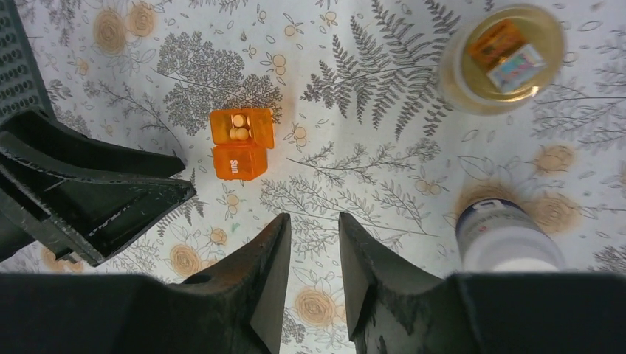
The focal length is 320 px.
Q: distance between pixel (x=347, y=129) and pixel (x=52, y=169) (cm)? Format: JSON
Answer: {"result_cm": 20.0}
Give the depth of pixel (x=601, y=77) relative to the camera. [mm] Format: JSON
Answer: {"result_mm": 196}
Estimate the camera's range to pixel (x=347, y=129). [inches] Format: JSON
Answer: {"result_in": 10.0}
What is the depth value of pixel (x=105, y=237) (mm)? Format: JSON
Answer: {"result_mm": 231}
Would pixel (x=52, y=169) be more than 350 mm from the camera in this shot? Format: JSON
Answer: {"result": false}
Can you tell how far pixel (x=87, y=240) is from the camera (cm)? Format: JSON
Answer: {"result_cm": 21.6}
